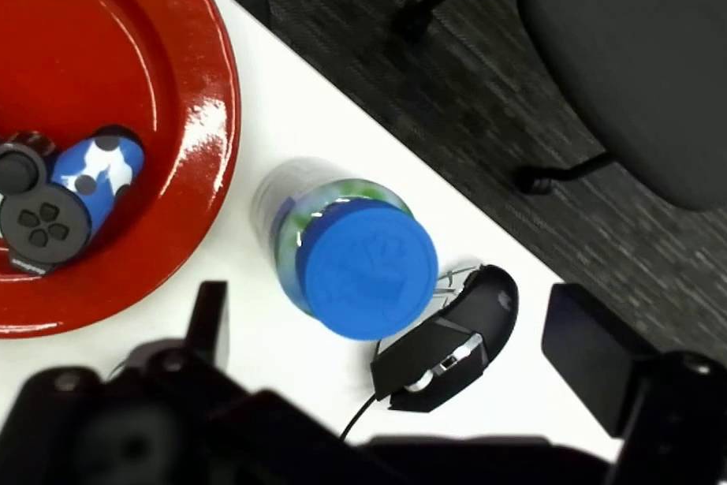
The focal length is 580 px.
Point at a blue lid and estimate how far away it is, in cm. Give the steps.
Location: (367, 264)
Edge pixels: (316, 219), (415, 318)
Size in the image = √((415 - 316)² + (318 - 219)²) = 140 px
Physical size ≈ 6.2 cm
Distance from the camera = focal length · physical size / size in the image = 580 · 6.2 / 140 = 25.7 cm
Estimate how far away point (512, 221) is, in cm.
127.6
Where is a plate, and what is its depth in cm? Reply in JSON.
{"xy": [76, 41], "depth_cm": 32.1}
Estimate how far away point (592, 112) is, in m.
0.741
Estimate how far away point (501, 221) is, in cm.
127.1
